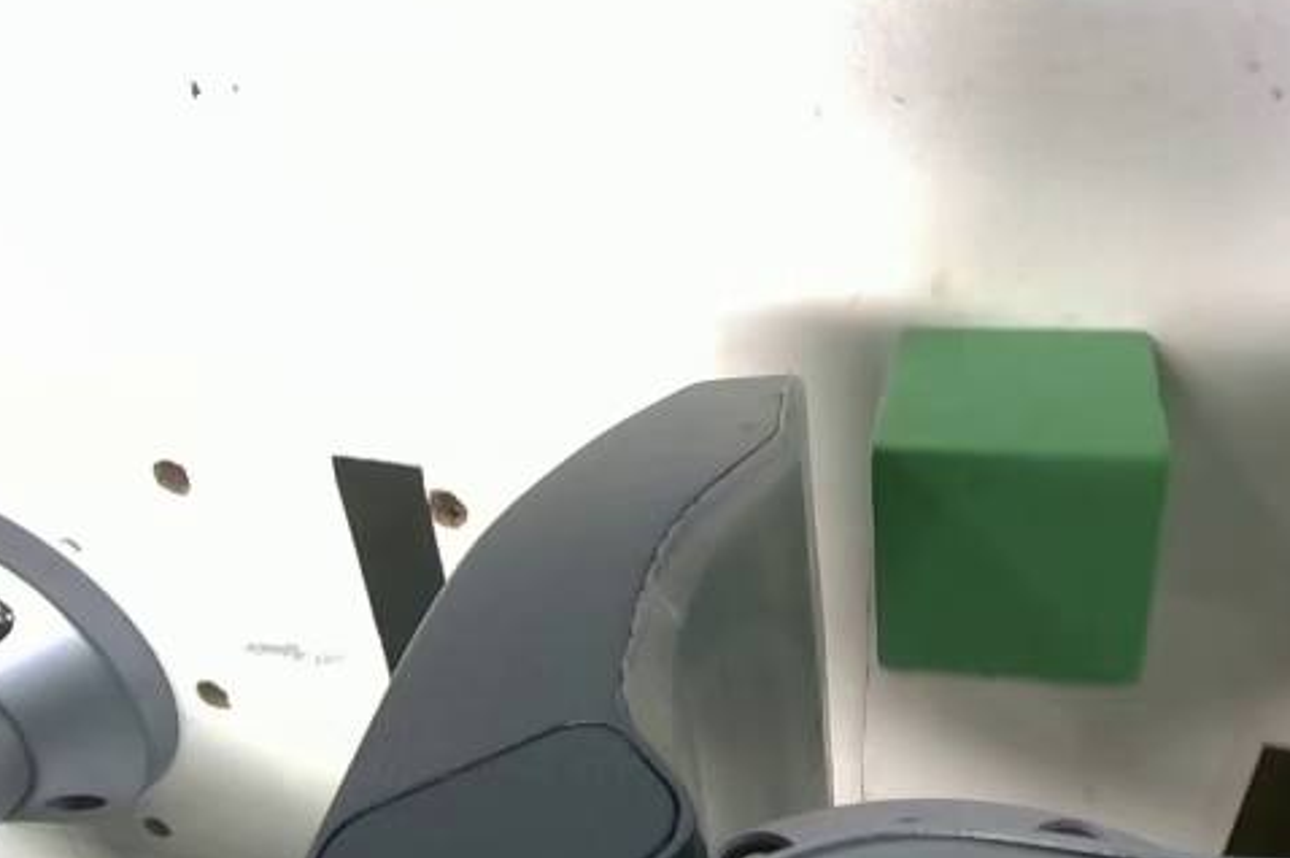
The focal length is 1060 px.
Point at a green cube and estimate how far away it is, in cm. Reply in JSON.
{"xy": [1021, 497], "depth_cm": 13.6}
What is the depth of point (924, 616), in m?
0.149
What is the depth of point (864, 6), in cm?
15.0
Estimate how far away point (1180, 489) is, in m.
0.181
